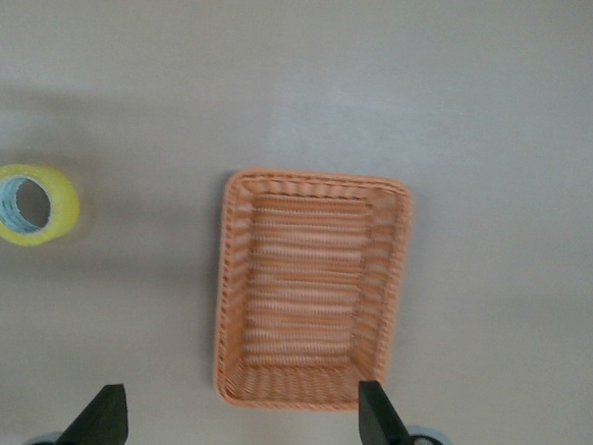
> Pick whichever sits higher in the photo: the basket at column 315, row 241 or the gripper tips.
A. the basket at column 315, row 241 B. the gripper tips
A.
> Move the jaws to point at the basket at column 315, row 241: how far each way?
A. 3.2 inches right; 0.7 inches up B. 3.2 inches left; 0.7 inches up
A.
